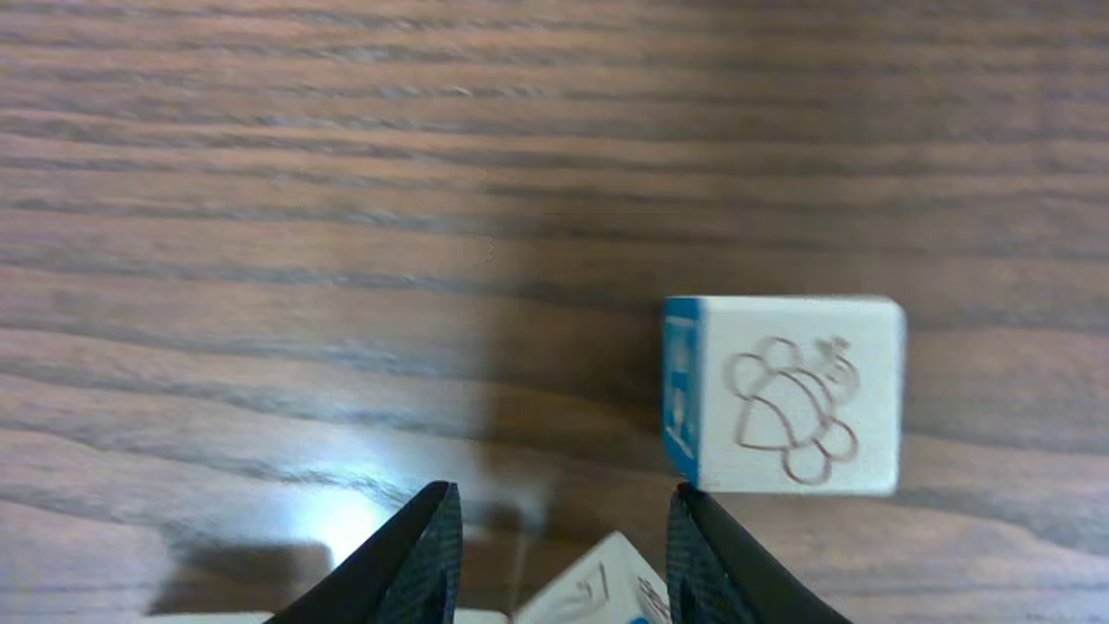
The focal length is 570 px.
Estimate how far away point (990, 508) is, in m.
0.12
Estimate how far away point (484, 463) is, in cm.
11.5
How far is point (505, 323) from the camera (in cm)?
11.3
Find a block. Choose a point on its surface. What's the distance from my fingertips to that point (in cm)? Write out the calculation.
Where the fingertips would meet: pixel (553, 512), depth ≈ 9.5 cm
Block: pixel (784, 366), depth ≈ 8.3 cm
Forward = object depth − fingertip depth = 8.3 − 9.5 = -1.2 cm
Right of the fingertips ≈ 3.4 cm
Down from the fingertips ≈ -2.6 cm
Total distance = √(forward² + right² + down²) = √((-1.2)² + 3.4² + (-2.6)²) = 4.4 cm
